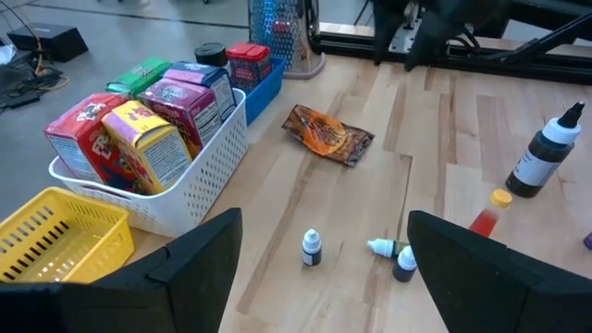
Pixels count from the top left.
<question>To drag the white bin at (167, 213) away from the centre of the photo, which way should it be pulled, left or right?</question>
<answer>left</answer>
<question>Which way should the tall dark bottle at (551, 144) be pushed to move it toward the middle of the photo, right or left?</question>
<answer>left</answer>
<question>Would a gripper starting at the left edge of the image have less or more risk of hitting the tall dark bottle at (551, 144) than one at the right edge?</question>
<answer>less</answer>
